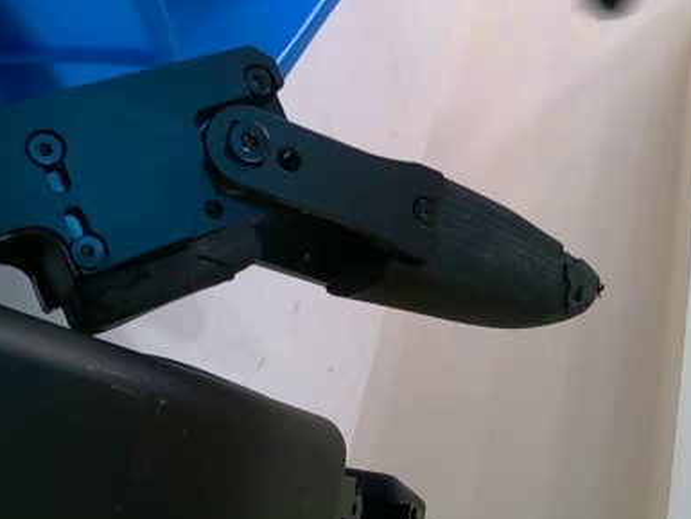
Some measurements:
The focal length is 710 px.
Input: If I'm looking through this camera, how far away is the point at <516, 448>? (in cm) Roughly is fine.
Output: About 63 centimetres
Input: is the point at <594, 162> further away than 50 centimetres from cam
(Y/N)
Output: Y
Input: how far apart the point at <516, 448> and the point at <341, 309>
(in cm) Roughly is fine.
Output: About 22 centimetres
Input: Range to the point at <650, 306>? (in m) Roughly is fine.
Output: About 0.65 metres
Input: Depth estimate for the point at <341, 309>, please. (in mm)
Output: About 528 millimetres
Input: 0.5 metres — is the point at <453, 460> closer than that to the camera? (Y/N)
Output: N
